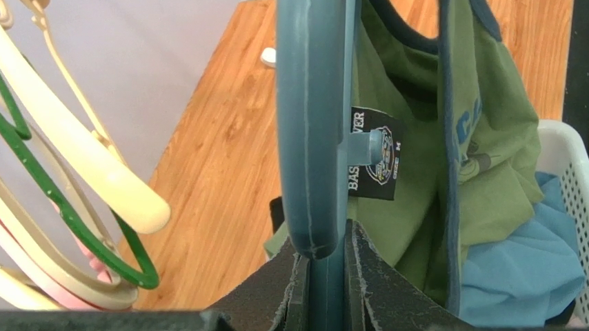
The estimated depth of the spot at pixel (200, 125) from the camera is 91.3 centimeters.
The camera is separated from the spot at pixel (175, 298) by 72.0 centimeters.
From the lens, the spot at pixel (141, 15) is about 86.5 centimeters away.
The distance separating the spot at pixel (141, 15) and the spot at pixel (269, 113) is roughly 30.1 centimeters.
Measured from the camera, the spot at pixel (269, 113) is 84.0 centimeters away.
